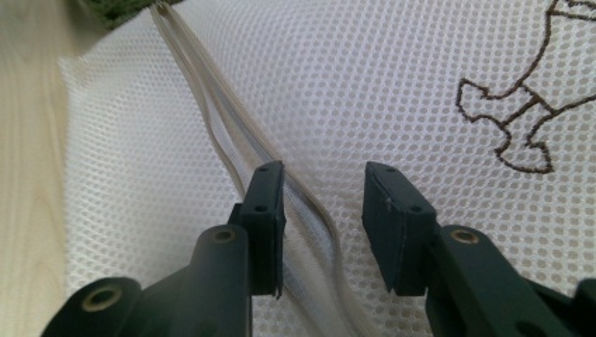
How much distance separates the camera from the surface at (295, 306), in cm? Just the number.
10.5
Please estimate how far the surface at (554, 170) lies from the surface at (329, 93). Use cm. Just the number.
8.9
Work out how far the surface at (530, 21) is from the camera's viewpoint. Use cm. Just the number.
12.9
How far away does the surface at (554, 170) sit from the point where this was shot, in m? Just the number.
0.108
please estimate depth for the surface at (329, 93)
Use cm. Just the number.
13.4
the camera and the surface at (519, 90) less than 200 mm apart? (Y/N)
Y
